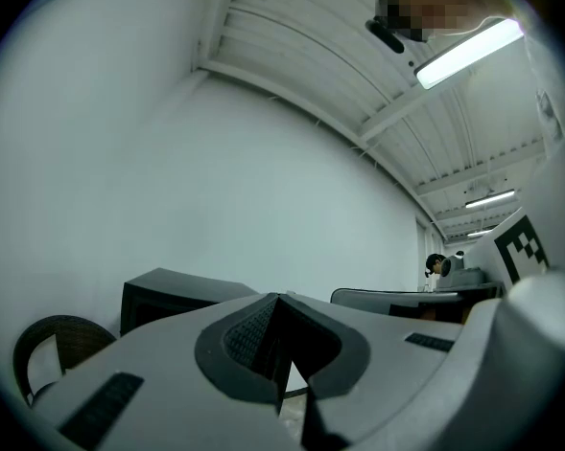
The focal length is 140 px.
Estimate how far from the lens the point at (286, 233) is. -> 1.053 metres
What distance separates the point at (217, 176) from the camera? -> 0.877 metres
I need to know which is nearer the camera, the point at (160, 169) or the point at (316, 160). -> the point at (160, 169)
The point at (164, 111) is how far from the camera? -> 0.715 metres
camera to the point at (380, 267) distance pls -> 1.457 metres
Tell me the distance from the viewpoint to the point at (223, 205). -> 0.870 metres
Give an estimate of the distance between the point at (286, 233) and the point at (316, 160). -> 0.807 metres
